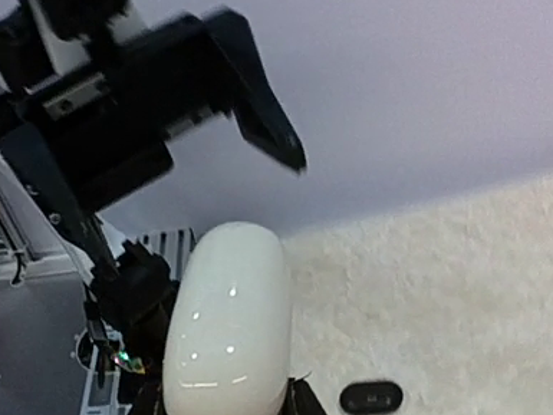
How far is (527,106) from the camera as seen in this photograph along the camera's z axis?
28.19 inches

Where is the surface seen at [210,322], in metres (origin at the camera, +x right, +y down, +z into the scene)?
(-0.010, 0.019, 0.078)

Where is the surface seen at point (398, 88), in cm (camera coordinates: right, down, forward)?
(17.6, -16.6, 67.1)

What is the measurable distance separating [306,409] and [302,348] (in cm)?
51.0

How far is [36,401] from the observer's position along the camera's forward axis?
541mm

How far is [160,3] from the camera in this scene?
22.11 inches

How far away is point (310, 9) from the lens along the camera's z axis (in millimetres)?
591

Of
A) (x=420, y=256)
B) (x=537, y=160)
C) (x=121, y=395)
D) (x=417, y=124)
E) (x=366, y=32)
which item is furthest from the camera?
(x=537, y=160)

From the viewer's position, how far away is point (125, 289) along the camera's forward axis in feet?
1.637

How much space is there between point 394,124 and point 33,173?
1.952 ft

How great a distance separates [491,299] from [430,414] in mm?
181

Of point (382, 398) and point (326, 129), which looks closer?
point (382, 398)

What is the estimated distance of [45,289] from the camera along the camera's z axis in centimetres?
70.9

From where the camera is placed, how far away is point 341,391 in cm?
52.1

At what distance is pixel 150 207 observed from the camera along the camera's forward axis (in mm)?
746

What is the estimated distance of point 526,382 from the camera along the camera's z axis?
0.480 metres

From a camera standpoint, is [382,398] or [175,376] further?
[382,398]

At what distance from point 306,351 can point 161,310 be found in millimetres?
177

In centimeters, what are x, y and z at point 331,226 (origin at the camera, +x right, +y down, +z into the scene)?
(8.8, 3.1, 79.4)

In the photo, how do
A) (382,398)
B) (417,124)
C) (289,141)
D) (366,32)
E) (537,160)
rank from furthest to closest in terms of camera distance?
(537,160), (417,124), (366,32), (382,398), (289,141)

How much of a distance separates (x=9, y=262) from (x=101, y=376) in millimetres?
339

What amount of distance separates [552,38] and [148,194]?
0.677 meters
